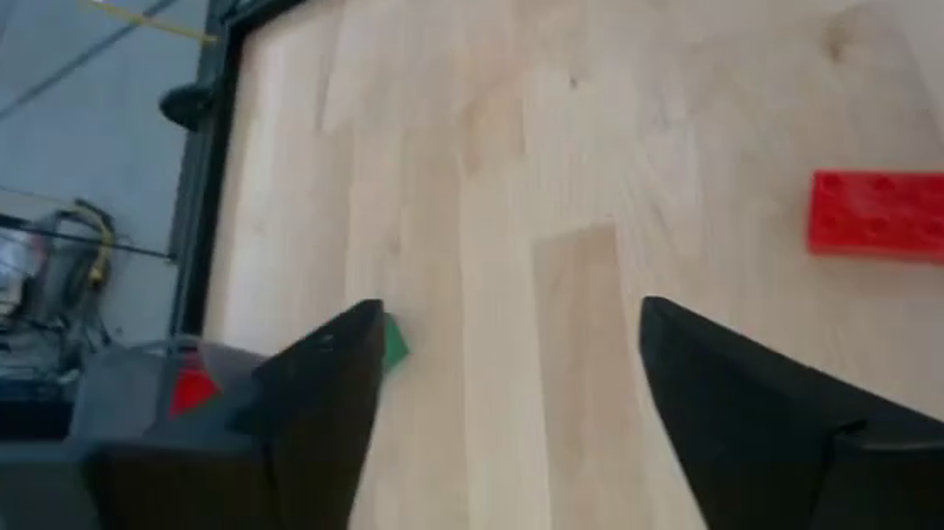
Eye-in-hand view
If both were identical tools, which would look smaller to this wrist camera, the red block at pixel (915, 216) or the small green block at pixel (394, 340)?
Answer:
The red block
Suppose the robot wants the red block at pixel (915, 216) to leave its view as fast as possible. Should it rotate the camera left or right?
Answer:
Left
To shrink the gap between the red block at pixel (915, 216) and the small green block at pixel (394, 340), which way in the picture should the red block at pixel (915, 216) be slid, right or left?
Answer:
Left
In pixel coordinates with the origin at the top-left and y increasing downward, which has the larger y value: the small green block at pixel (394, 340) or the red block at pixel (915, 216)?
Answer:
The small green block
